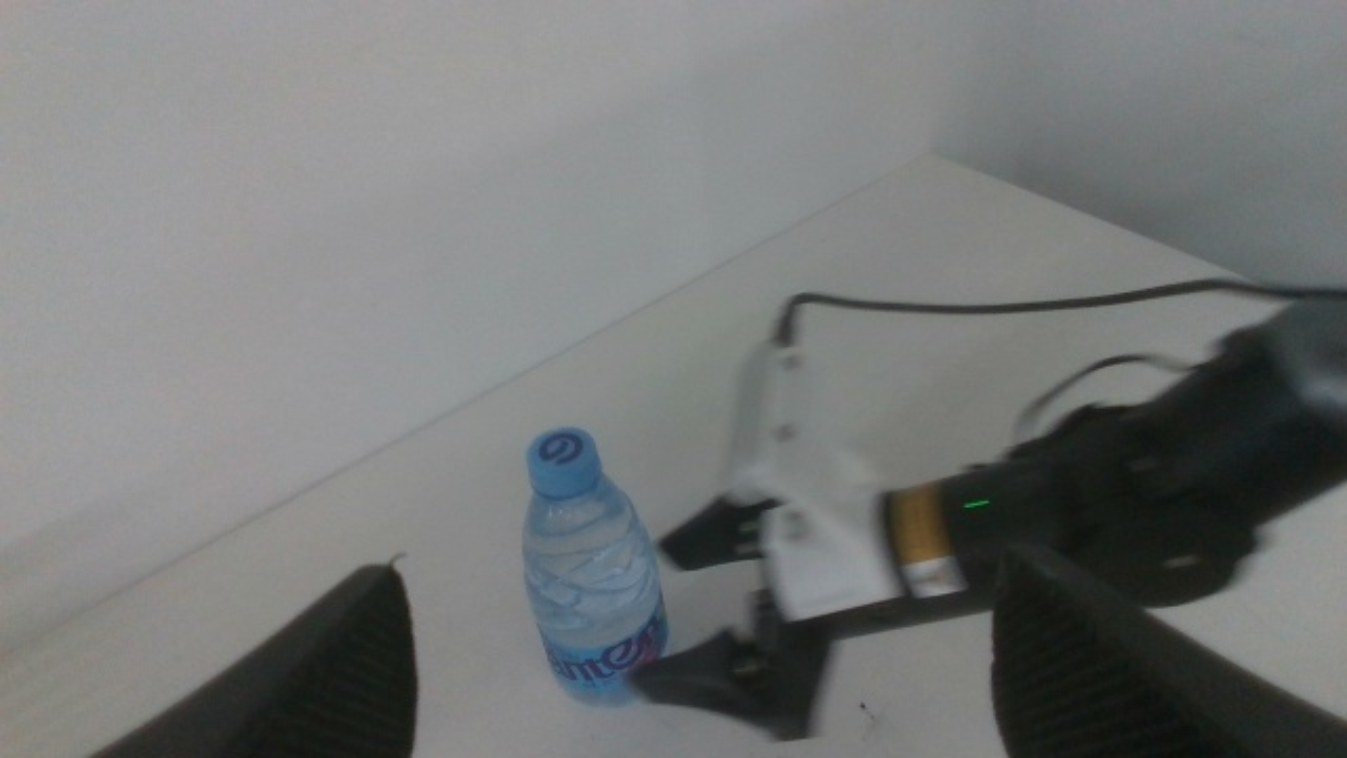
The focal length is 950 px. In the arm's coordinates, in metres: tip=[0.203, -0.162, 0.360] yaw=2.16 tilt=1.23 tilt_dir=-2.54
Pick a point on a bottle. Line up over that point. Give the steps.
Bottle: at (592, 580)
Going straight down, the gripper lands: below the picture
Offset right in the picture ~ -0.057 m
Offset up in the picture ~ 0.203 m
Picture right, in the arm's axes = (cos(yaw), sin(yaw)) = (cos(2.16), sin(2.16)) = (-0.556, 0.831)
Picture up, in the arm's axes = (-sin(yaw), cos(yaw)) = (-0.831, -0.556)
Move = offset right * picture right + offset up * picture up = -0.057 * (-0.556, 0.831) + 0.203 * (-0.831, -0.556) = (-0.137, -0.160) m
New position = tip + move = (0.203, -0.162) + (-0.137, -0.160) = (0.066, -0.322) m
Distance to move = sqrt((-0.137)**2 + (-0.160)**2) = 0.211 m
Already lined up (within 0.02 m)? 0.211 >= 0.02, so no
